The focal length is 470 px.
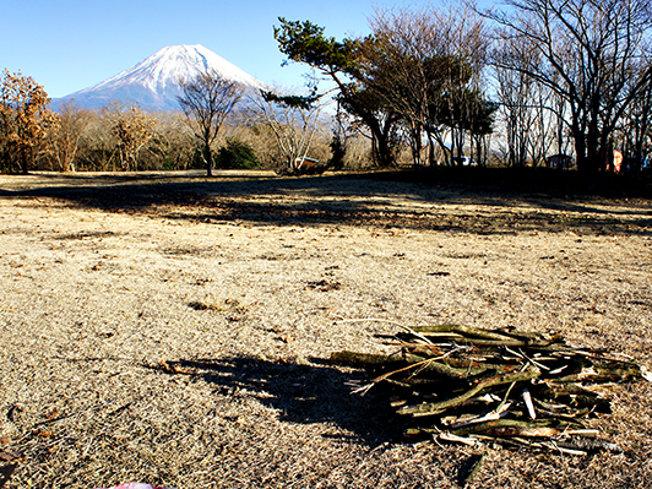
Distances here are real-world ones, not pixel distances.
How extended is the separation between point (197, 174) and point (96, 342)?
934 inches

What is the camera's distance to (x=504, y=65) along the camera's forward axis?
1628cm

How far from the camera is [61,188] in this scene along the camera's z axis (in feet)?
51.3

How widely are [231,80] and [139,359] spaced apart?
22056 millimetres

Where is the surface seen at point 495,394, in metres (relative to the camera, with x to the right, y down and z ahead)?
(0.81, 0.71, 2.23)

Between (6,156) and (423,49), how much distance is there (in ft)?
73.3

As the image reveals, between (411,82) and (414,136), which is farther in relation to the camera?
(414,136)

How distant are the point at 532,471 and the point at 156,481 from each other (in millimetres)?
1546

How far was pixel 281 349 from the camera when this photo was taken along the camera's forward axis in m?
3.20

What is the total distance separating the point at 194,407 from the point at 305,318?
4.77ft

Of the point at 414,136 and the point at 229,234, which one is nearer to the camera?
the point at 229,234

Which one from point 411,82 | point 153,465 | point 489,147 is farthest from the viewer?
point 489,147

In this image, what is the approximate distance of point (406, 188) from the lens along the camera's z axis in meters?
16.2

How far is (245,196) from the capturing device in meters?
14.3

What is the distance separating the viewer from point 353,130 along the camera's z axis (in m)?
28.1

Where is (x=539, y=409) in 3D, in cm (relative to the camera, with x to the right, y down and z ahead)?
(100, 77, 217)

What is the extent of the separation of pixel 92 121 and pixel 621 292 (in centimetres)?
3696

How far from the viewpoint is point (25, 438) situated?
219 centimetres

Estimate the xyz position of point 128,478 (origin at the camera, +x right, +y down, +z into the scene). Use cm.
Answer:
(-81, 96, 193)

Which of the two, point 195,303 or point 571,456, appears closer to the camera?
point 571,456

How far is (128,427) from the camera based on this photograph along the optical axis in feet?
7.55

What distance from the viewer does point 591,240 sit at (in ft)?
25.3

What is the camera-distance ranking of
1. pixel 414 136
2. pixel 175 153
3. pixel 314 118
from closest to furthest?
pixel 414 136 < pixel 314 118 < pixel 175 153
